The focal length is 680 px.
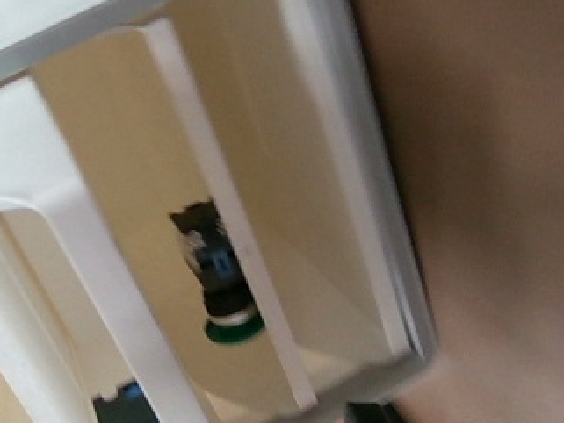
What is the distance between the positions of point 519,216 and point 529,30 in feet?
0.280

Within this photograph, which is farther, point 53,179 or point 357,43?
point 357,43

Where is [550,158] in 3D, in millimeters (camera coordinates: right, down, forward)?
(95, -19, 259)

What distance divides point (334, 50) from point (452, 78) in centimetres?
6.4

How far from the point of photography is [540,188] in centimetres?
27.3

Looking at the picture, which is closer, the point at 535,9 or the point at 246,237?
the point at 535,9

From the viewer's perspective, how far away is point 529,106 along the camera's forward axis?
256mm

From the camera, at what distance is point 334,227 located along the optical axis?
44.6cm

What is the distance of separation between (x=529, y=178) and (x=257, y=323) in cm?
17.5

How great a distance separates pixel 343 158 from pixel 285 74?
0.057m

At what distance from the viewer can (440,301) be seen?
1.316ft

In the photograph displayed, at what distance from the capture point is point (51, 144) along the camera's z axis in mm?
207

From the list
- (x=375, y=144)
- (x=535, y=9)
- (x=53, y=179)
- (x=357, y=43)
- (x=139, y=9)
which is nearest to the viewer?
(x=53, y=179)

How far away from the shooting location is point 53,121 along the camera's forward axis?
0.768ft

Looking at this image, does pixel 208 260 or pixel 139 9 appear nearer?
pixel 139 9

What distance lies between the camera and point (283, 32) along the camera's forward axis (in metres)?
0.352

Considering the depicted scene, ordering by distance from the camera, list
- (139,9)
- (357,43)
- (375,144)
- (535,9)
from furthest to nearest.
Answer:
(375,144) → (357,43) → (139,9) → (535,9)

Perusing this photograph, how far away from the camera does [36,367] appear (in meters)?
0.333

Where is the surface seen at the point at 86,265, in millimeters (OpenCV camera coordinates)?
(-52, 14, 176)

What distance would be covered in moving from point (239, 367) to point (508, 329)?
0.550 ft

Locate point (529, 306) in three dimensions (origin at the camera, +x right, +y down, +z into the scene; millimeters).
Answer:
(108, 41, 320)

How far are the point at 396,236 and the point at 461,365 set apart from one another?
92 mm

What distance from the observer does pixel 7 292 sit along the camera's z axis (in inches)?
13.32
